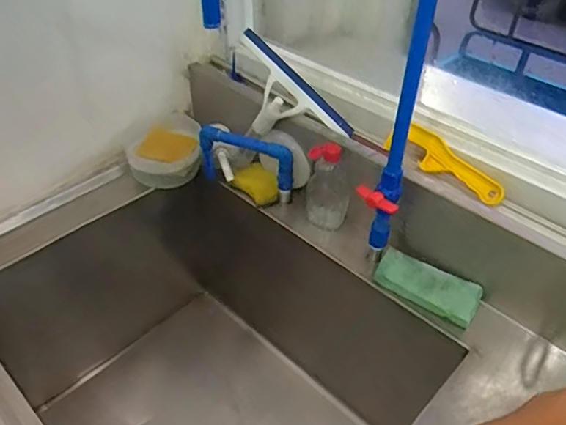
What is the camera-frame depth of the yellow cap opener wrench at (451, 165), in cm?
76.9
